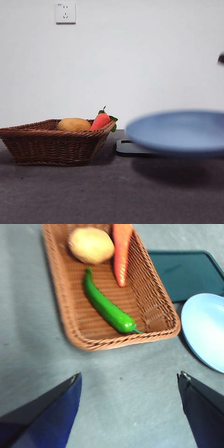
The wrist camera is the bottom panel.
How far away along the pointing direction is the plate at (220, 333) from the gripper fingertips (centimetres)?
33.7 cm.
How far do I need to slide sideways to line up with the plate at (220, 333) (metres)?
0.203 m to the right.
